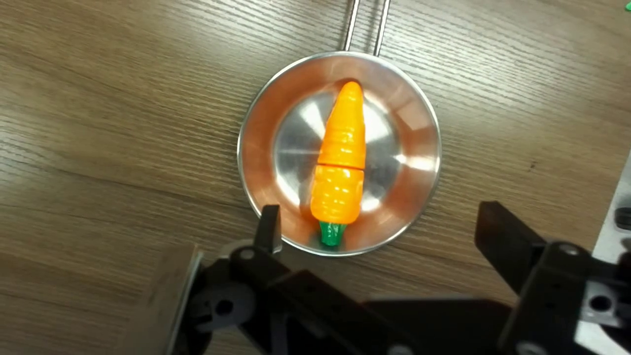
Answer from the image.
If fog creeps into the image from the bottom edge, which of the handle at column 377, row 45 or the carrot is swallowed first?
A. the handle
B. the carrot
B
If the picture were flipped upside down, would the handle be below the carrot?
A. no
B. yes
B
